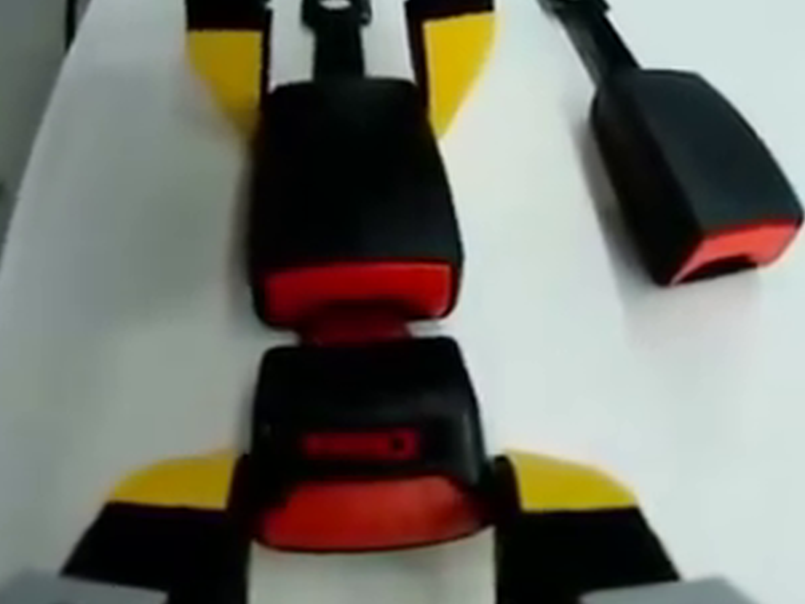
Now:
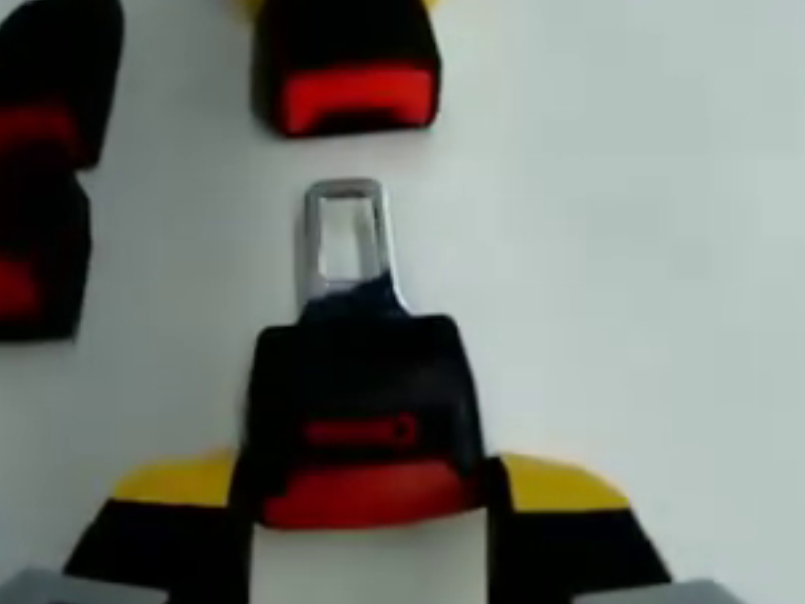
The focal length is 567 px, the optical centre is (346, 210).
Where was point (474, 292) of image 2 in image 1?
[803, 436]
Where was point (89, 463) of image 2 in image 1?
out of view
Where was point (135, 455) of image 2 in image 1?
out of view
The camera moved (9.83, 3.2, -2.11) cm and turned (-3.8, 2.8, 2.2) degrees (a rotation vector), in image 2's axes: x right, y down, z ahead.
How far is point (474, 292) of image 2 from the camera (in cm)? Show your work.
Same point in image 1: (803, 436)
Lens distortion: too large to triangulate
Depth: about 14.9 cm
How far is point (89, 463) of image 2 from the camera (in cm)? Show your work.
Same point in image 1: out of view, so can't triangulate
Depth: about 12.5 cm
